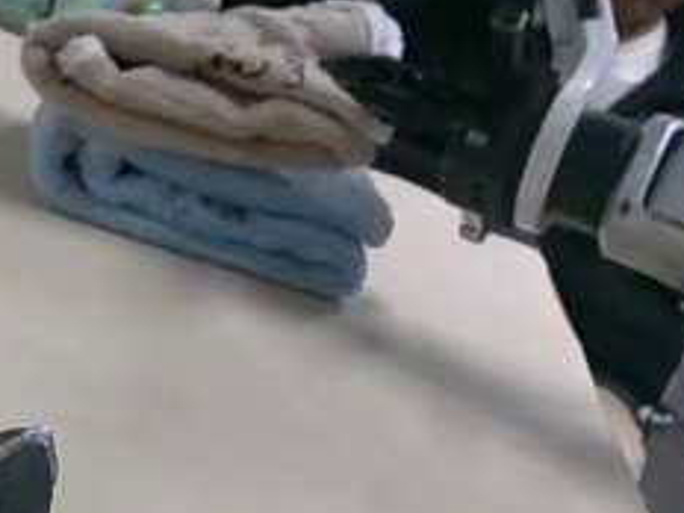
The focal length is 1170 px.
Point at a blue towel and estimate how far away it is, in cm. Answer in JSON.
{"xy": [287, 228], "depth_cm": 50.0}
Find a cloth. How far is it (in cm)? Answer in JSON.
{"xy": [228, 84], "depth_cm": 47.8}
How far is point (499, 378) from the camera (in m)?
0.499
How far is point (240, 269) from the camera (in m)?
0.501
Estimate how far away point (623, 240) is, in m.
0.455
